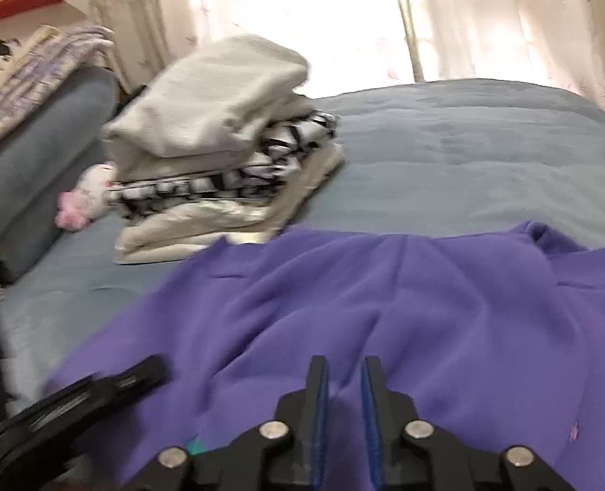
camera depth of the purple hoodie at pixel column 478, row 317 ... 18.2 cm.
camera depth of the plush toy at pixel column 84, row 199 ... 73.2 cm.
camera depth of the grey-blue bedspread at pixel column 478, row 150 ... 48.5 cm.
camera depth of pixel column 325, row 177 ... 52.9 cm.
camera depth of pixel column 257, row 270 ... 27.8 cm.
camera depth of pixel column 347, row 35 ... 107.5 cm.
